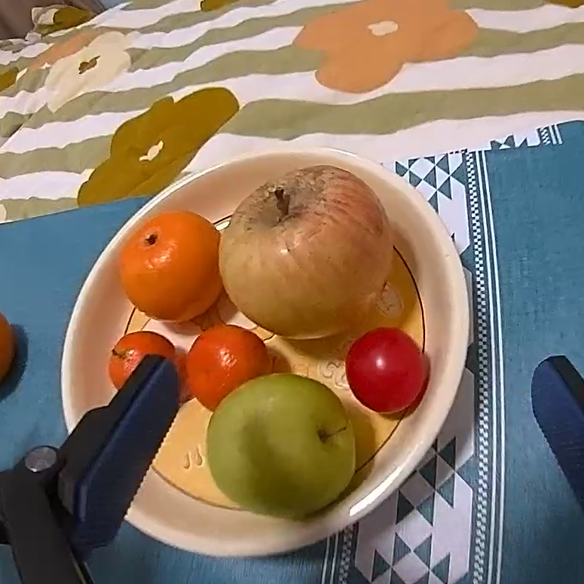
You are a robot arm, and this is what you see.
(1) After spinning the image a full circle, would the glossy red fruit @ column 386, row 365 lie left or right of centre?
Solution: right
(2) Which direction, left or right in the image, do you nudge the glossy red fruit @ column 386, row 365 to move it nearer the green apple @ column 282, row 439?
Solution: left
(3) If the arm is centered on the orange @ column 169, row 259 and needs to be centered on the green apple @ column 282, row 439, does it move left or right in the camera view?
Solution: right
(4) Which is nearer to bumping into the bottom border of the picture: the orange @ column 169, row 259 or the glossy red fruit @ column 386, row 365?
Solution: the glossy red fruit
(5) Would tapping the orange @ column 169, row 259 from the right move it closer to the middle of the image?
Solution: no
(6) If this photo were rotated 180 degrees, which would then sit nearer the top edge, the green apple @ column 282, row 439 or the orange @ column 169, row 259?
Solution: the green apple
